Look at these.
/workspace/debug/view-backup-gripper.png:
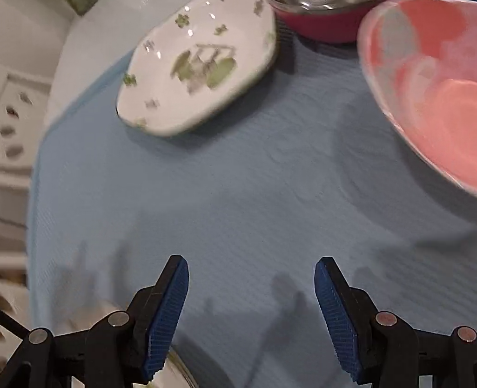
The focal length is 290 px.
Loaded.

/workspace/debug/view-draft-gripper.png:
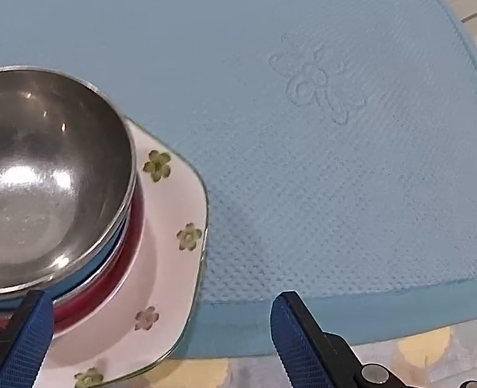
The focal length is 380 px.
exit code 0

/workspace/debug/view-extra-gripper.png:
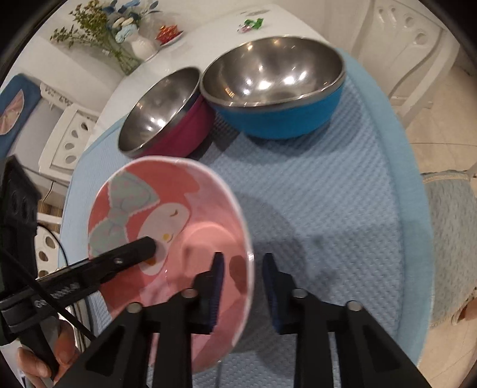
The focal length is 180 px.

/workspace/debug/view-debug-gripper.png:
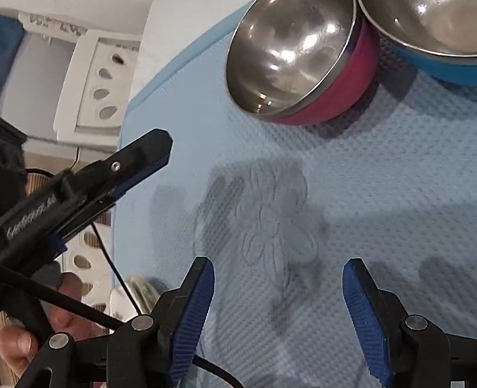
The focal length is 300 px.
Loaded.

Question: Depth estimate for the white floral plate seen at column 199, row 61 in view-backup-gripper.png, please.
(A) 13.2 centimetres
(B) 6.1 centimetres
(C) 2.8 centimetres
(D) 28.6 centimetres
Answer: (D) 28.6 centimetres

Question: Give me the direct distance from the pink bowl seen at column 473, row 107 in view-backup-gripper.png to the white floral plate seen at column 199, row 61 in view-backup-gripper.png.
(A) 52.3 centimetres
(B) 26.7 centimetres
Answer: (B) 26.7 centimetres

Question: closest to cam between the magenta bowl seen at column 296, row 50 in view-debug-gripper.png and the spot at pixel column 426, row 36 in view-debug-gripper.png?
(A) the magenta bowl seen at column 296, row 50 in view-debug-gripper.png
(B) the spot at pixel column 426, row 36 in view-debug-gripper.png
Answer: (B) the spot at pixel column 426, row 36 in view-debug-gripper.png

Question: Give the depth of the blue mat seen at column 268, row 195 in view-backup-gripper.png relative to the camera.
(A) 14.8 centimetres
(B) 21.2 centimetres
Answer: (B) 21.2 centimetres

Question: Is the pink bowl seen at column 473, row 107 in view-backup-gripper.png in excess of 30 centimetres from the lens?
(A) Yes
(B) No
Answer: (B) No

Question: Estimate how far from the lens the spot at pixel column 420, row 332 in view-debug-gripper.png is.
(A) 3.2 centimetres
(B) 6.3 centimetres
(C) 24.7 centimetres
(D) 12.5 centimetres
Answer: (B) 6.3 centimetres

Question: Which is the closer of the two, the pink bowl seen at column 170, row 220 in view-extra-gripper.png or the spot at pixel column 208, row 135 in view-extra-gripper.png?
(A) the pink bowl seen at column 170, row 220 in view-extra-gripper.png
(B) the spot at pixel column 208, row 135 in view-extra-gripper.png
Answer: (A) the pink bowl seen at column 170, row 220 in view-extra-gripper.png

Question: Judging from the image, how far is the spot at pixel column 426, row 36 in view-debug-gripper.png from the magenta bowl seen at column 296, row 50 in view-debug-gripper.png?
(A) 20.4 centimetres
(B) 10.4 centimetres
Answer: (B) 10.4 centimetres

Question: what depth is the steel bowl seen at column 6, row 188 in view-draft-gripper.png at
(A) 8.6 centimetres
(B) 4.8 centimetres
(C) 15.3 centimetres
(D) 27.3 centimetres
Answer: (C) 15.3 centimetres

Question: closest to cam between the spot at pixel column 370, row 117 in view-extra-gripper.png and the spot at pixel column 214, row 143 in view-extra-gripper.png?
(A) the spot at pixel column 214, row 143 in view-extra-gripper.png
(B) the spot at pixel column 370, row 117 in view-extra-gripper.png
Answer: (B) the spot at pixel column 370, row 117 in view-extra-gripper.png

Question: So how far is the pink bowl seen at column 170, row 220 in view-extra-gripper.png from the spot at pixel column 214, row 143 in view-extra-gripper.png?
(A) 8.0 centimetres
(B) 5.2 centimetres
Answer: (A) 8.0 centimetres

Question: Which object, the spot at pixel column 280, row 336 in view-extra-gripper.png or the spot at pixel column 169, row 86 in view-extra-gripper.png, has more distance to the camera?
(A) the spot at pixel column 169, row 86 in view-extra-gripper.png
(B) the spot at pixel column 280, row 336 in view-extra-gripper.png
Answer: (A) the spot at pixel column 169, row 86 in view-extra-gripper.png

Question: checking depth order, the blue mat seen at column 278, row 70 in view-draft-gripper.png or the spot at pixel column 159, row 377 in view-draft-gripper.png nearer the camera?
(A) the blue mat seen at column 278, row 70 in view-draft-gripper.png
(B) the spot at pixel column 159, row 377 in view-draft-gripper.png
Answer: (B) the spot at pixel column 159, row 377 in view-draft-gripper.png

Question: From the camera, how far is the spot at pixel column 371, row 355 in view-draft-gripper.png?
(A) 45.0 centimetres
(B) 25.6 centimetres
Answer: (B) 25.6 centimetres

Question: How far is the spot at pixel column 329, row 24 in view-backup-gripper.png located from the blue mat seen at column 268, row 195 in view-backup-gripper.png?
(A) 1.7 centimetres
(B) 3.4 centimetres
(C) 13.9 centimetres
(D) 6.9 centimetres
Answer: (C) 13.9 centimetres

